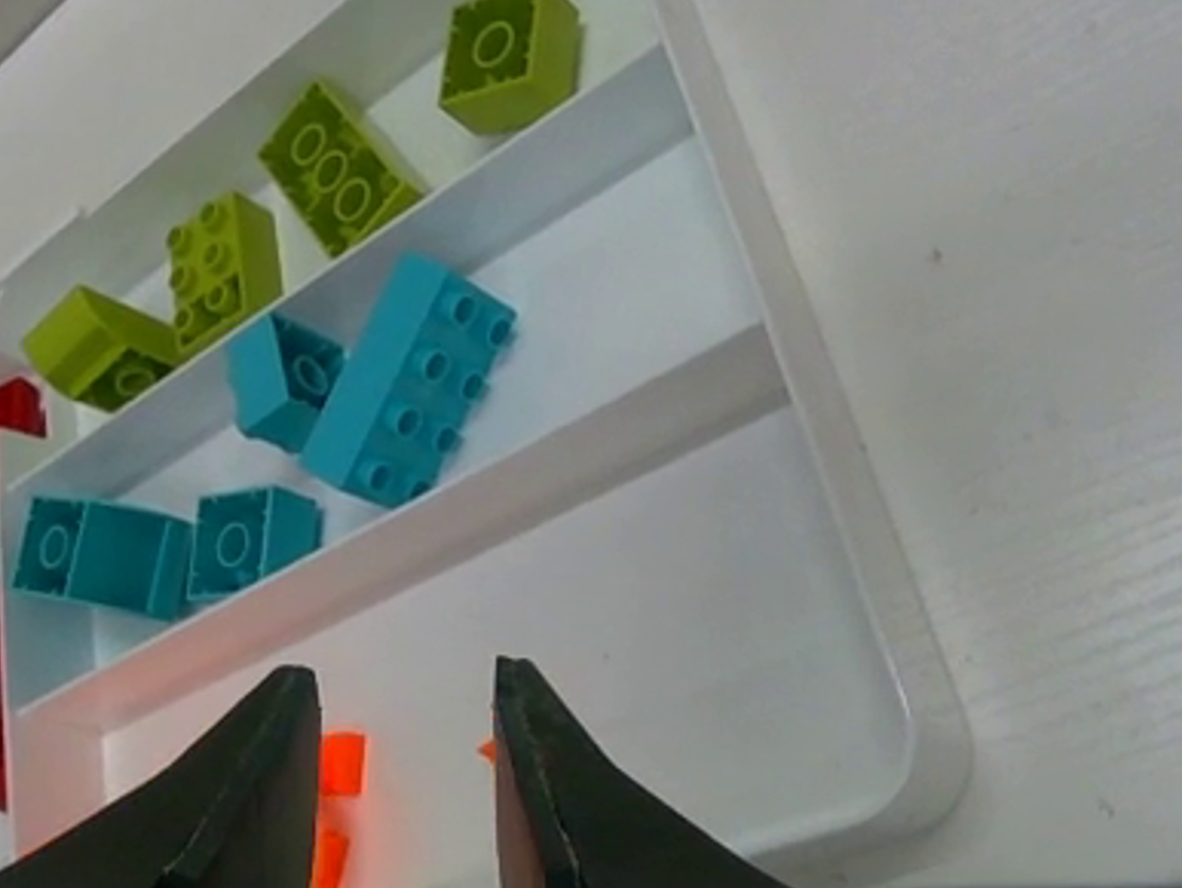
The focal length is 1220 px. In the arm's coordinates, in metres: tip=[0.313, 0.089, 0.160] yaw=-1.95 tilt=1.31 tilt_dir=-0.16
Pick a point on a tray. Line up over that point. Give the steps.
Tray: pixel (687, 586)
Going straight down, the gripper lands at: (841, 801)
Gap right in the image ≈ -0.030 m
Gap up in the image ≈ 0.051 m
Image right, in the arm's axes = (cos(yaw), sin(yaw)) = (cos(-1.95), sin(-1.95)) = (-0.370, -0.929)
Image up, in the arm's axes = (-sin(yaw), cos(yaw)) = (0.929, -0.370)
Move = gap right × image right + gap up × image up = -0.030 × (-0.370, -0.929) + 0.051 × (0.929, -0.370) = (0.058, 0.009) m
Goal = tip + move = (0.313, 0.089) + (0.058, 0.009) = (0.371, 0.098) m
Distance to move = √(0.058² + 0.009²) = 0.059 m
Lined up before moving (within 0.02 m)? 0.059 ≥ 0.02, so no
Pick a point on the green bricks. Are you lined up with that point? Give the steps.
Green bricks: pixel (341, 163)
Going straight down, the gripper lands at: (841, 801)
Gap right in the image ≈ -0.118 m
Gap up in the image ≈ 0.196 m
Image right, in the arm's axes = (cos(yaw), sin(yaw)) = (cos(-1.95), sin(-1.95)) = (-0.370, -0.929)
Image up, in the arm's axes = (-sin(yaw), cos(yaw)) = (0.929, -0.370)
Move = gap right × image right + gap up × image up = -0.118 × (-0.370, -0.929) + 0.196 × (0.929, -0.370) = (0.226, 0.037) m
Goal = tip + move = (0.313, 0.089) + (0.226, 0.037) = (0.539, 0.126) m
Distance to move = √(0.226² + 0.037²) = 0.229 m
Lined up (within 0.02 m)? 0.229 ≥ 0.02, so no
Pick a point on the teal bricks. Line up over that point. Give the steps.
Teal bricks: pixel (414, 375)
Going straight down, the gripper lands at: (841, 801)
Gap right in the image ≈ -0.086 m
Gap up in the image ≈ 0.112 m
Image right, in the arm's axes = (cos(yaw), sin(yaw)) = (cos(-1.95), sin(-1.95)) = (-0.370, -0.929)
Image up, in the arm's axes = (-sin(yaw), cos(yaw)) = (0.929, -0.370)
Move = gap right × image right + gap up × image up = -0.086 × (-0.370, -0.929) + 0.112 × (0.929, -0.370) = (0.136, 0.038) m
Goal = tip + move = (0.313, 0.089) + (0.136, 0.038) = (0.449, 0.127) m
Distance to move = √(0.136² + 0.038²) = 0.141 m
Lined up before moving (within 0.02 m)? 0.141 ≥ 0.02, so no
